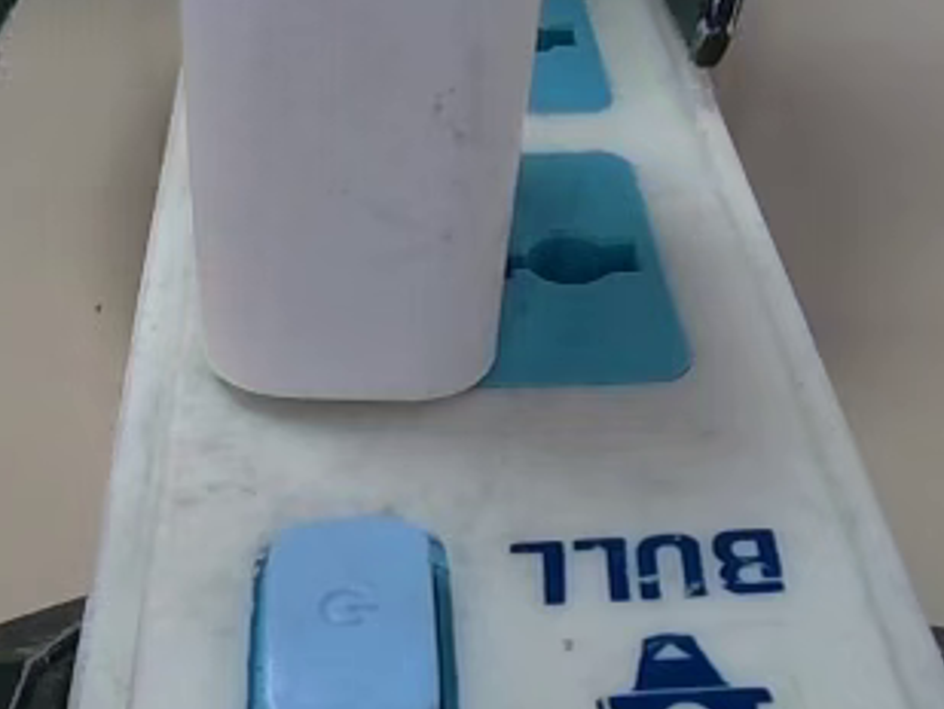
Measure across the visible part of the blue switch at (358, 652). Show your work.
Real size ~ 1.2 cm
Edge pixels: (248, 652), (450, 652)
Size in the image = 450 - 248 = 202 px
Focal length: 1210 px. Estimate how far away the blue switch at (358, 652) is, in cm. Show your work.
Depth = focal length * real size / size in the image = 1210 * 1.2 / 202 = 7.2 cm
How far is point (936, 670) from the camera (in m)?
0.073
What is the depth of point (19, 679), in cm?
7.6
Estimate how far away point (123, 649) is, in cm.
7.6
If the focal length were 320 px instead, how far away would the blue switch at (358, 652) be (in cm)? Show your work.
Depth = focal length * real size / size in the image = 320 * 1.2 / 202 = 1.9 cm
